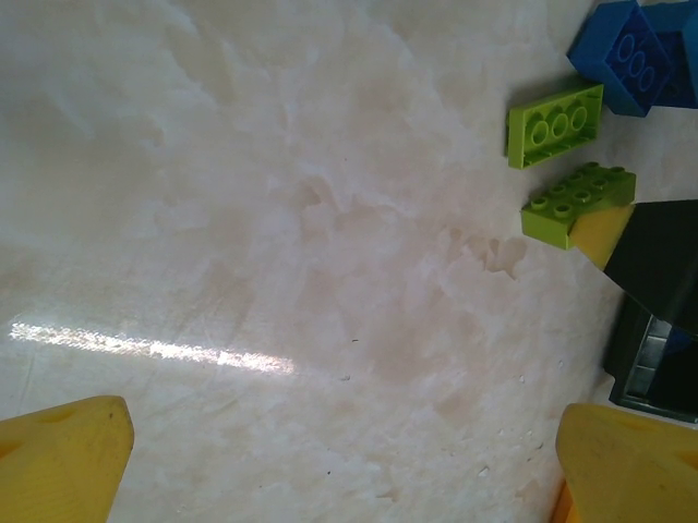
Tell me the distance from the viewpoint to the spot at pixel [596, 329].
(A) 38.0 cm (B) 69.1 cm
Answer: (A)
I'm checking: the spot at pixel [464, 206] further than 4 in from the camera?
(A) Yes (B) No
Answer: (A)
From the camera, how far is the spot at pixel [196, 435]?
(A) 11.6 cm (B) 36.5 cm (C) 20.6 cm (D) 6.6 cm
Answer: (C)
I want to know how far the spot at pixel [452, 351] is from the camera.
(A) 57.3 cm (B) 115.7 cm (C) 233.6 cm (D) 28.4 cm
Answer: (D)
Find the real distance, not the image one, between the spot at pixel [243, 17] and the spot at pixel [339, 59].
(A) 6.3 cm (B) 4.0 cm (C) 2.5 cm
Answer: (B)
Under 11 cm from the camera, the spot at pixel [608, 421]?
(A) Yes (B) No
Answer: (A)
